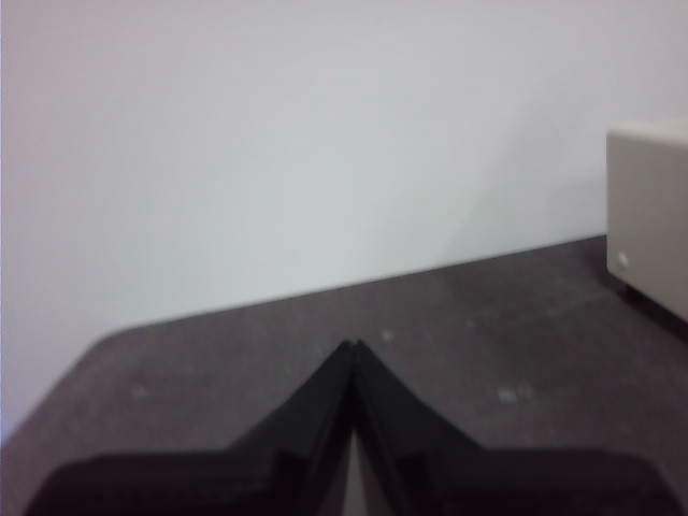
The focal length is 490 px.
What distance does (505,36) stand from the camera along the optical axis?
66.0cm

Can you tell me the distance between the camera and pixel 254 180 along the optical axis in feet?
2.279

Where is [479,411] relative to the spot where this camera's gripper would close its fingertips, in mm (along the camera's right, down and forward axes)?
(114, 108, 318)

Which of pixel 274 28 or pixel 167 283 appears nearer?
pixel 274 28

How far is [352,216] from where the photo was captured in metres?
0.731

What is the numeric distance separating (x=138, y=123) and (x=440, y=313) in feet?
1.546

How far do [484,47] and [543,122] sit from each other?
5.50 inches

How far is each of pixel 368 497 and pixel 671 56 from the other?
0.815m

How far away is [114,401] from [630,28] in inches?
32.40

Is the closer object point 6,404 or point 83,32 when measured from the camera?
point 83,32

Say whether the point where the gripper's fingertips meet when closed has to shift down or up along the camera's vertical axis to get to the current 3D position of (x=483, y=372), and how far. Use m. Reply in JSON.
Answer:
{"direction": "down", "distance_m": 0.086}

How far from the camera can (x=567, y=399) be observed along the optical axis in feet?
1.431

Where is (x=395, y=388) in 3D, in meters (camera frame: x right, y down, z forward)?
(0.009, 0.027, 0.101)

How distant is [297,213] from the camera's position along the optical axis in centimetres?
72.0

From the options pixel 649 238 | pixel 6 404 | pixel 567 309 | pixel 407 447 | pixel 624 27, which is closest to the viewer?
pixel 407 447

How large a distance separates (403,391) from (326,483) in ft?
0.077

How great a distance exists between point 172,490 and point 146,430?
516 mm

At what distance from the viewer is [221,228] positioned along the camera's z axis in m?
0.716

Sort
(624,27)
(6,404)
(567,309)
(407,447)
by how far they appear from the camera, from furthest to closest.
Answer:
(6,404) → (624,27) → (567,309) → (407,447)

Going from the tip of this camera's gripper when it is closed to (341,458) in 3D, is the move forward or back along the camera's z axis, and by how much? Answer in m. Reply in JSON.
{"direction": "back", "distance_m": 0.019}

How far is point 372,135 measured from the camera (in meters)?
0.689

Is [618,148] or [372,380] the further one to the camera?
[618,148]

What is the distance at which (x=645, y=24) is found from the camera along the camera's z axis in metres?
0.672

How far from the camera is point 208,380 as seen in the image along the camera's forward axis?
57.9cm

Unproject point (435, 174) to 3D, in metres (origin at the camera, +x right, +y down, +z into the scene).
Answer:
(0.124, -0.124, 0.721)

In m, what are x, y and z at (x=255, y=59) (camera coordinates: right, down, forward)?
(-0.126, -0.260, 0.638)

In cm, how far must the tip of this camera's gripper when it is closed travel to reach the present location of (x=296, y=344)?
51.0
